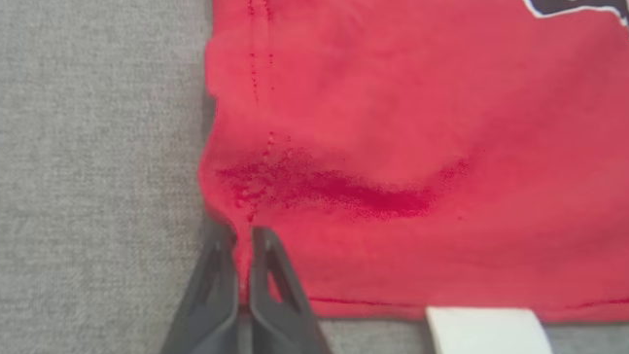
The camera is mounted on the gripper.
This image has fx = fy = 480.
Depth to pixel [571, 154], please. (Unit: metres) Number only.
0.151
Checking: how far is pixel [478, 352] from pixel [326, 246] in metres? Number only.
0.038
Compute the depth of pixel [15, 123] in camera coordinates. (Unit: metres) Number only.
0.111
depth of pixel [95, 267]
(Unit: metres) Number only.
0.098
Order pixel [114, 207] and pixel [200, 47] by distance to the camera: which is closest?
pixel [114, 207]
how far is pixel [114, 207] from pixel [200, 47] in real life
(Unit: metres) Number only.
0.062
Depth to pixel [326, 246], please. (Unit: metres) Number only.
0.109
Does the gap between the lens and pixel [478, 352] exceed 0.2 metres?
No.
